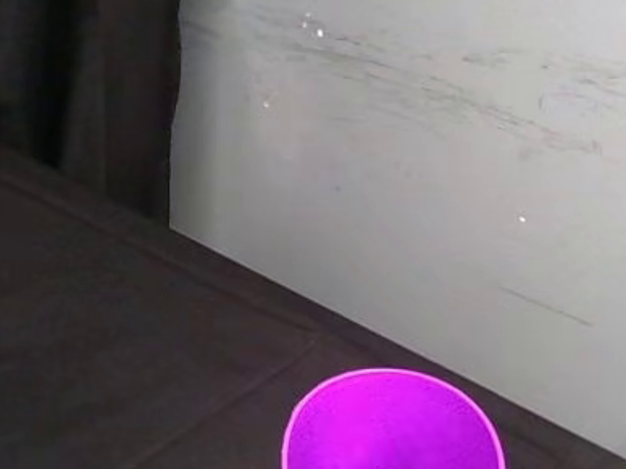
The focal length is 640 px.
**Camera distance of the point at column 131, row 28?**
Roughly 0.846m.

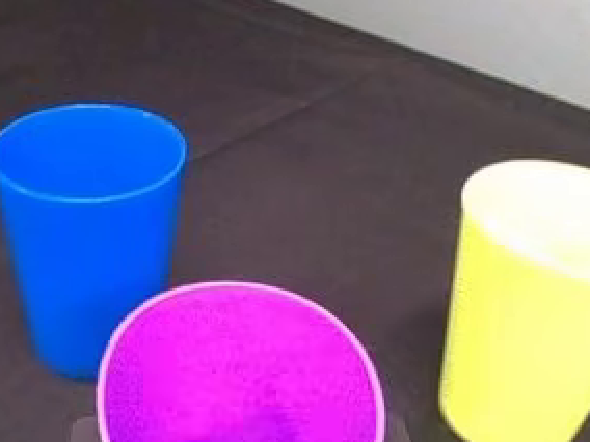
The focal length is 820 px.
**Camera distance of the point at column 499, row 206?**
Roughly 0.273m.

